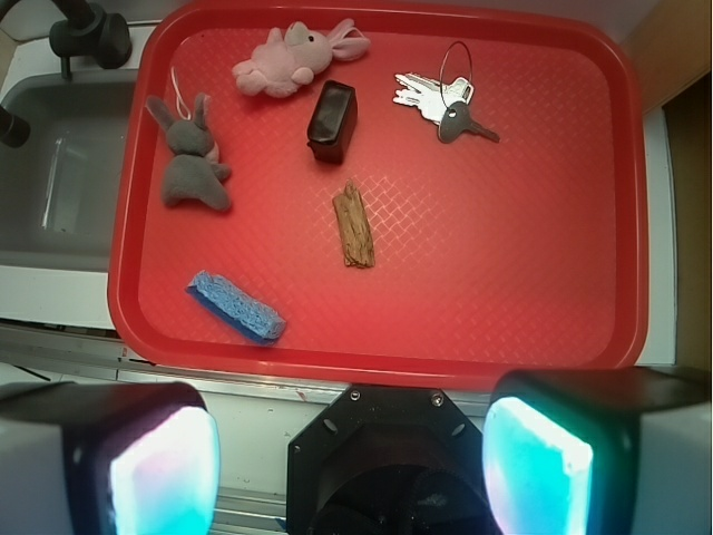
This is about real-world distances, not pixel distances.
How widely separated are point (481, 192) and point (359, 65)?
0.548ft

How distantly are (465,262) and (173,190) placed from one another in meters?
0.267

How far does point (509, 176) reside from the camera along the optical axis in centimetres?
32.6

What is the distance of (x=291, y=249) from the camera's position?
0.331 metres

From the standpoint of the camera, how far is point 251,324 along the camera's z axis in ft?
1.001

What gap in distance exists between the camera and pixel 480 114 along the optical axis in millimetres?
334

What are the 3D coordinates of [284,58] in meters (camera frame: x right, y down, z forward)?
(-0.049, -0.195, 0.328)

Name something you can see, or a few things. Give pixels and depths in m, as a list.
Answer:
- red tray (534, 302): 0.318 m

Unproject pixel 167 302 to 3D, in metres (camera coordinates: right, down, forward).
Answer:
(-0.155, 0.027, 0.330)

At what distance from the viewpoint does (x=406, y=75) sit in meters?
0.339

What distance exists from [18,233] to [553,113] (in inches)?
21.27

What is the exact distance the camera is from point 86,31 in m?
0.305

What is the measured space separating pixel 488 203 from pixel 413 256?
8.3 centimetres

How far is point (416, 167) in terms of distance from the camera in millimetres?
333

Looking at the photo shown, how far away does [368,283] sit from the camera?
1.070 feet
